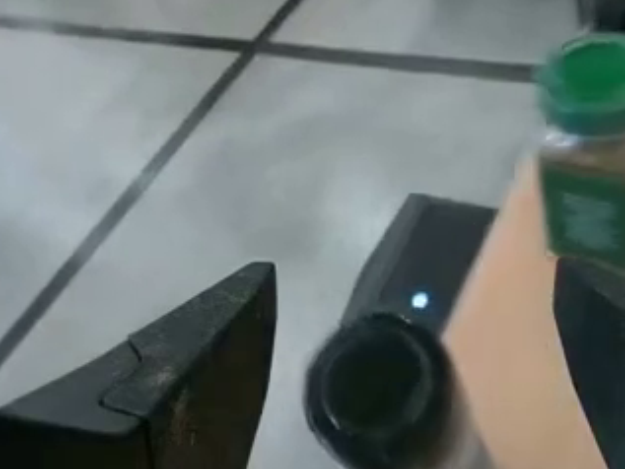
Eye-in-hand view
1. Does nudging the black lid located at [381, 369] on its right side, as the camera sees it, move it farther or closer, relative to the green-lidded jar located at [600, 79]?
farther
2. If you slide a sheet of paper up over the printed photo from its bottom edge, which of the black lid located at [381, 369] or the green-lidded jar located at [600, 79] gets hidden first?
the black lid
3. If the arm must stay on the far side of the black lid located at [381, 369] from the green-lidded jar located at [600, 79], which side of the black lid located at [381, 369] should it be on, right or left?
left
